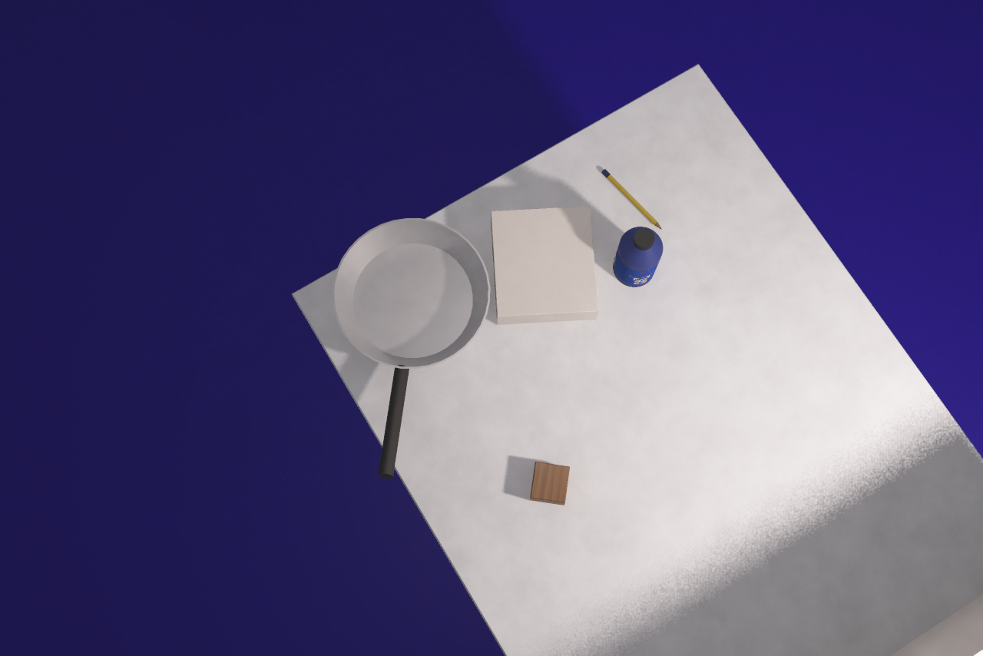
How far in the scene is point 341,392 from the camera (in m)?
2.622

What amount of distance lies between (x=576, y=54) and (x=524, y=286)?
1.128m

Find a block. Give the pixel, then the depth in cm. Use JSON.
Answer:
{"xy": [550, 483], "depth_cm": 181.1}

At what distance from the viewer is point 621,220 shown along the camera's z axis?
195.1cm

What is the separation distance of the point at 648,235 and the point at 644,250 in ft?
0.081

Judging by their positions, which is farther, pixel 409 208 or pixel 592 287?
pixel 409 208

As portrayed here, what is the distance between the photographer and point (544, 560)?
1.808 metres

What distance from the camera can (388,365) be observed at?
1.840 meters

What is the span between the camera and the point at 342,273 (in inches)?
74.36

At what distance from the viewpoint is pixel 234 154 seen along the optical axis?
2768 millimetres

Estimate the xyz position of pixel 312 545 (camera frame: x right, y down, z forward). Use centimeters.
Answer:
(-36.7, 44.6, 253.6)

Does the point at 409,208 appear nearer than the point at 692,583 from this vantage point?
No

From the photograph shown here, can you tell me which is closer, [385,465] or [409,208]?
[385,465]

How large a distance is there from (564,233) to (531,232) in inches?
1.95

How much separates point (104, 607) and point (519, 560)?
1102 mm

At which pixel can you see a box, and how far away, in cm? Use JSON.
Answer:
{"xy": [544, 265], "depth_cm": 188.1}

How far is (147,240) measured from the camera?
2.712 m

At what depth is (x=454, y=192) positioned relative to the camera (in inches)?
108.09

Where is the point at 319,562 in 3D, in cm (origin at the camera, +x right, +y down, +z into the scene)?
(-35.3, 48.1, 252.6)
